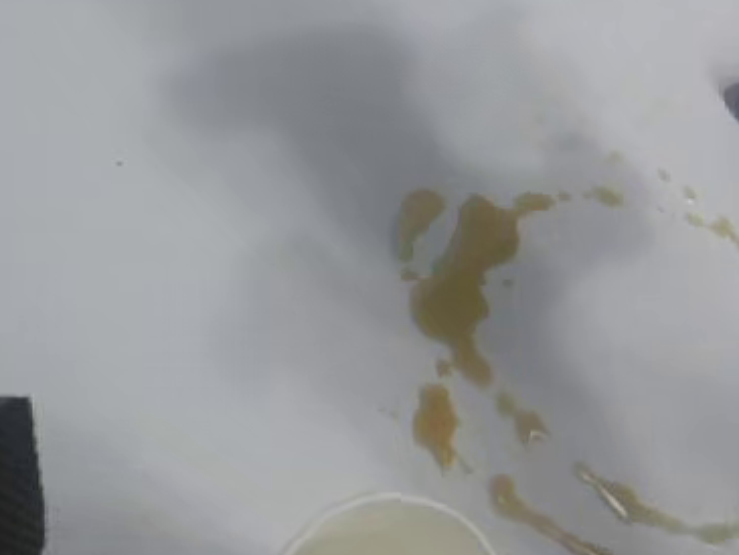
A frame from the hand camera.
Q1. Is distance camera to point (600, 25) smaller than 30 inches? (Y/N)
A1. Y

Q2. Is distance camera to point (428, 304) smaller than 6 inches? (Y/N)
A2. N

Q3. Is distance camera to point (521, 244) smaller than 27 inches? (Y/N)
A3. Y

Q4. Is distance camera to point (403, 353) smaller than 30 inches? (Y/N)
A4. Y

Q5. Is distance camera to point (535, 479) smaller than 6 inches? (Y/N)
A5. N

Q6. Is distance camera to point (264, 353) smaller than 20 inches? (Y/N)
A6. Y

